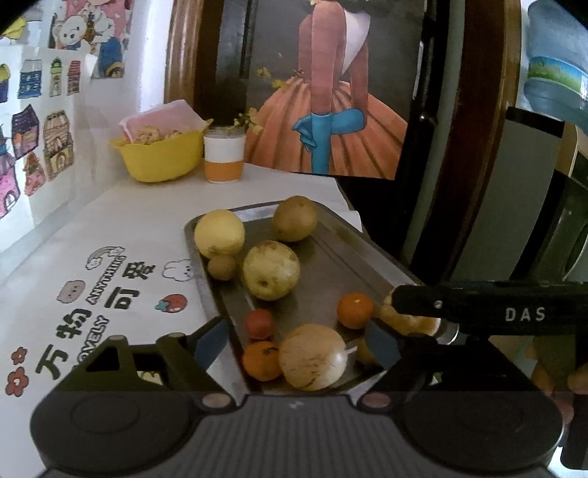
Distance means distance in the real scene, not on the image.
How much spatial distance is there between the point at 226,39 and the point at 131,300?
2.602 feet

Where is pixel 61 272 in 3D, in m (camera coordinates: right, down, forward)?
(-0.281, 0.020, 0.236)

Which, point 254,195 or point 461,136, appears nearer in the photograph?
point 254,195

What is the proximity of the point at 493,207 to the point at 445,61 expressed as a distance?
0.641 meters

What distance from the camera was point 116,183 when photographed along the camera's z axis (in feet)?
1.564

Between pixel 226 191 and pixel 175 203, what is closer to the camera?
pixel 175 203

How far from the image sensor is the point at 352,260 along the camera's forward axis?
0.313 meters

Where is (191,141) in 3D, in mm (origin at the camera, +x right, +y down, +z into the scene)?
(-195, -212, 448)

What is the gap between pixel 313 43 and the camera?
66.6 cm

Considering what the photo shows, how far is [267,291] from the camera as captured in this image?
22.6cm

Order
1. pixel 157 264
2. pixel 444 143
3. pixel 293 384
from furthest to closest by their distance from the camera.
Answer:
pixel 444 143, pixel 157 264, pixel 293 384

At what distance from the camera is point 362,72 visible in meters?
0.747

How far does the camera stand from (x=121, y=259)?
27.6 centimetres

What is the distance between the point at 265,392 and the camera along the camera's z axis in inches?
6.67

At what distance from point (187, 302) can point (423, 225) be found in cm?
102.4

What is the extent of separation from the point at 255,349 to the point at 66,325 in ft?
0.611

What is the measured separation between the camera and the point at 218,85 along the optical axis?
2.267 ft

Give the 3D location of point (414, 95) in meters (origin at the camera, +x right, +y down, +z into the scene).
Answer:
(0.442, -0.599, 0.818)

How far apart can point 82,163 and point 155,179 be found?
0.508 ft

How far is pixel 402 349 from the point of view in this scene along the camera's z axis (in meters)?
0.098

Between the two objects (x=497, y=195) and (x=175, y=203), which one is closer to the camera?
(x=175, y=203)

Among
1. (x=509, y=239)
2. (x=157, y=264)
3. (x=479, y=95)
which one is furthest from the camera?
(x=479, y=95)

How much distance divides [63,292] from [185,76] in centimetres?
53.3
